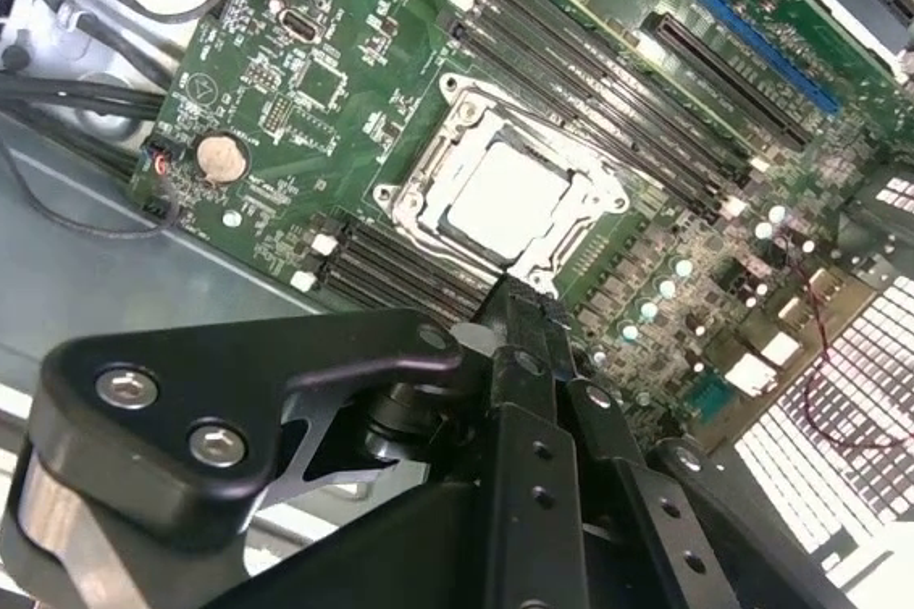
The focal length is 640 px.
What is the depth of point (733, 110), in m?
0.29
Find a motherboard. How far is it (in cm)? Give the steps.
Position in the image: (645, 144)
Opposite edges: (139, 202), (846, 202)
Apparent size = 846 - 139 = 707 px
Real size: about 33.3 cm
Depth = focal length * real size / apparent size = 640 * 33.3 / 707 = 30.1 cm
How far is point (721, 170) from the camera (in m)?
0.29
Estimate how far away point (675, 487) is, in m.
0.10
